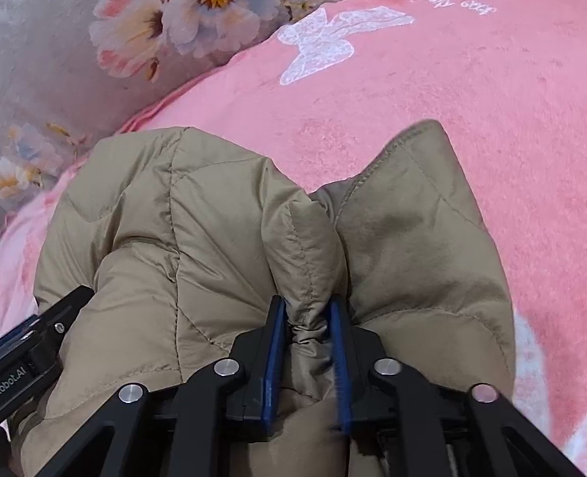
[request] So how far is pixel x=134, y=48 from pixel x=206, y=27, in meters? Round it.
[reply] 0.15 meters
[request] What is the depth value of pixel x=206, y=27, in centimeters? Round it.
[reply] 49 centimeters
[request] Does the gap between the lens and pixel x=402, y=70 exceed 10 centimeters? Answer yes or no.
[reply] yes
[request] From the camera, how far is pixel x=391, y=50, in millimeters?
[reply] 298 millimeters
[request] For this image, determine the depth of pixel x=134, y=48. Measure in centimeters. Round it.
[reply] 47 centimeters
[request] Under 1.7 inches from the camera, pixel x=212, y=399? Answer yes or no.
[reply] no
